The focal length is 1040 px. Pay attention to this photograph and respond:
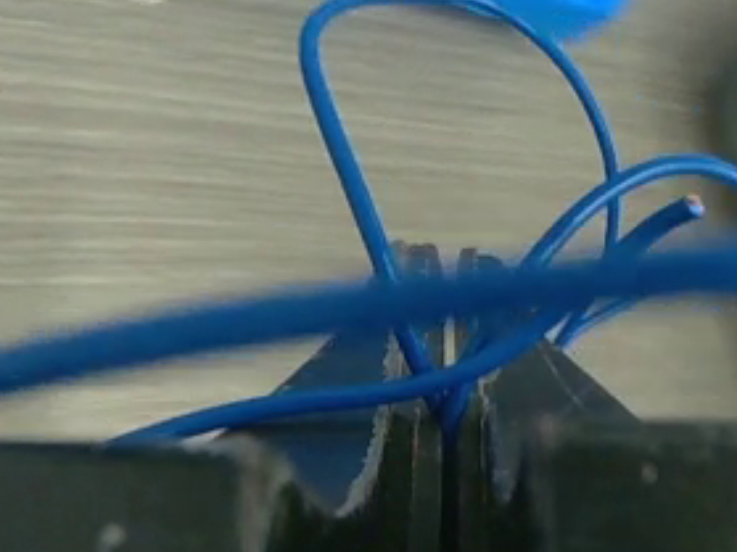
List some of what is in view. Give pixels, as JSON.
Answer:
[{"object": "blue cable", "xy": [323, 80]}]

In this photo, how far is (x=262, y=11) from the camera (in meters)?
0.400

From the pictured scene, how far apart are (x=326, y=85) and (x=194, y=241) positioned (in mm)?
84

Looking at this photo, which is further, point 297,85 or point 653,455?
point 297,85

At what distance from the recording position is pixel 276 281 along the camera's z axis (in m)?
0.380

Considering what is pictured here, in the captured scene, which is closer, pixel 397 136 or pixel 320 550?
pixel 320 550

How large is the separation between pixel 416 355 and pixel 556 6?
0.329 meters

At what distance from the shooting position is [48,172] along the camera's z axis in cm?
35.2

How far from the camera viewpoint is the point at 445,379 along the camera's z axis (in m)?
0.098

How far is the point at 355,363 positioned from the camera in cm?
10.3

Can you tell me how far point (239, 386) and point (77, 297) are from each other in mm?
61

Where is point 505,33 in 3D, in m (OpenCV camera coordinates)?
(0.061, -0.108, 0.452)

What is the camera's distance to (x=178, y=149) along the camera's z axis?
1.225 ft

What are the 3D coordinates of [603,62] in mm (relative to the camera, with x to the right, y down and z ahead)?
(111, -101, 475)

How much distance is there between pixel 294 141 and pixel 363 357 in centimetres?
29.7

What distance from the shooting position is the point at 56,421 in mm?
339

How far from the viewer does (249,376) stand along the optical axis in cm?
36.9
